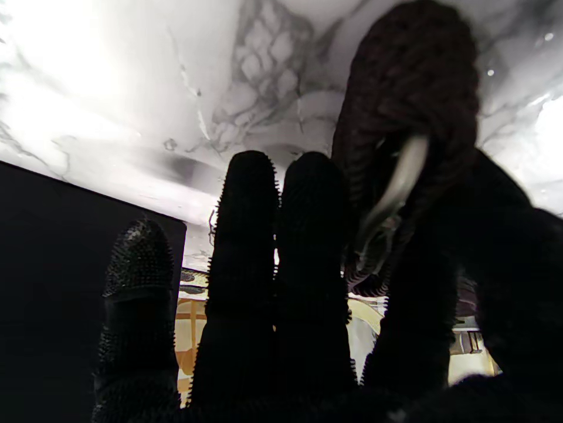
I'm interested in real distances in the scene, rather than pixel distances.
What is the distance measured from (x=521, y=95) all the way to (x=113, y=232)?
0.174m

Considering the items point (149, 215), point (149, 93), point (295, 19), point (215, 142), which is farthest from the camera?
point (149, 215)

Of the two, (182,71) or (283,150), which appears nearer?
(182,71)

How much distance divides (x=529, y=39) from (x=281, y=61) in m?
0.059

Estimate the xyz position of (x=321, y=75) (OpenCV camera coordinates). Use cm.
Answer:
(1.1, -3.6, 8.6)

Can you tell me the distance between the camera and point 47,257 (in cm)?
13.9

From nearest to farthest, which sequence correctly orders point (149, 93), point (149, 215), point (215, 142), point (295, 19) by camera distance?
point (295, 19) < point (149, 93) < point (215, 142) < point (149, 215)

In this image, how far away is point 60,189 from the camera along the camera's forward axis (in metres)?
0.147

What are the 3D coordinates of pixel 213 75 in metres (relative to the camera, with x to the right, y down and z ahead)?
(-0.018, -0.036, 0.087)

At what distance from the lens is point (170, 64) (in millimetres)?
84

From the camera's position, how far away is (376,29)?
0.229ft

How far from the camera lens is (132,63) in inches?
3.32

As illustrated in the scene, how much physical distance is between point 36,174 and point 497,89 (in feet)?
0.571

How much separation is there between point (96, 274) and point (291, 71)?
12.9 cm

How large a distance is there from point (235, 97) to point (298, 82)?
19 mm

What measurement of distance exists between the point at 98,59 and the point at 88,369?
127 mm

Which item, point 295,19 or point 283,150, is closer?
point 295,19

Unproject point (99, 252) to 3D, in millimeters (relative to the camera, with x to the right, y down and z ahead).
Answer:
(-85, 19, 155)

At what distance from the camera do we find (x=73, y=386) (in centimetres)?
13.5

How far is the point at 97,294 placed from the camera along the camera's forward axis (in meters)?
0.150

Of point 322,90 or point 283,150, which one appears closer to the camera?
point 322,90

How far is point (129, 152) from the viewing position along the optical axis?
12.3 centimetres

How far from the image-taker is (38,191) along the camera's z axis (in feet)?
0.461
